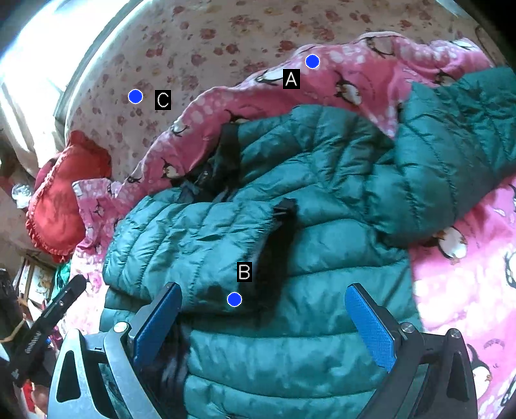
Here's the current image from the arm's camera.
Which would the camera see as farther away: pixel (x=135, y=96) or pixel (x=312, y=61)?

pixel (x=135, y=96)

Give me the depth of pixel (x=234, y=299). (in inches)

5.7 inches

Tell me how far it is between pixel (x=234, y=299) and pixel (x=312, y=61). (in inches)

12.1 inches

